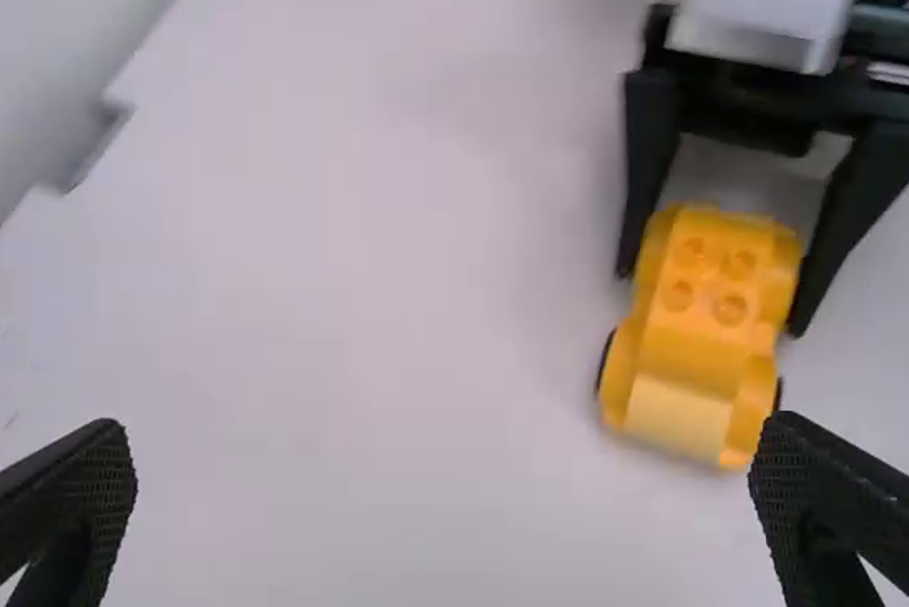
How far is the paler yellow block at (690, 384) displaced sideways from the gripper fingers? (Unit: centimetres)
Right: 8.4 centimetres.
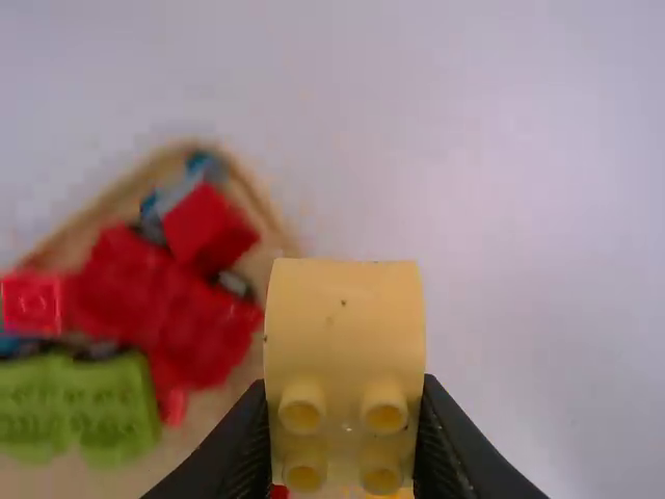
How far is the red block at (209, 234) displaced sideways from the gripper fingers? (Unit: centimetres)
Left: 6.3 centimetres.
